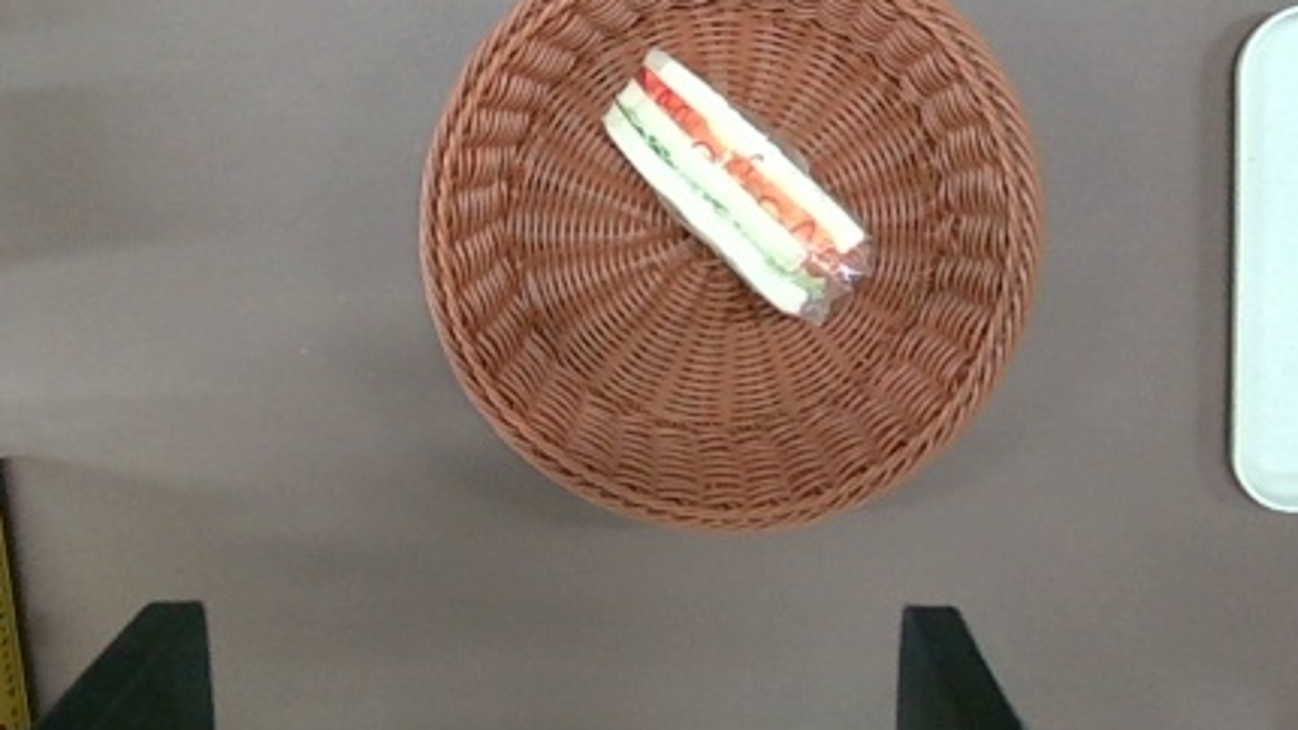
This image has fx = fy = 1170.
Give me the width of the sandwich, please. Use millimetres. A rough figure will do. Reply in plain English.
Probably around 52 mm.
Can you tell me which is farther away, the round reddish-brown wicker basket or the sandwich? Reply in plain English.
The more distant is the round reddish-brown wicker basket.
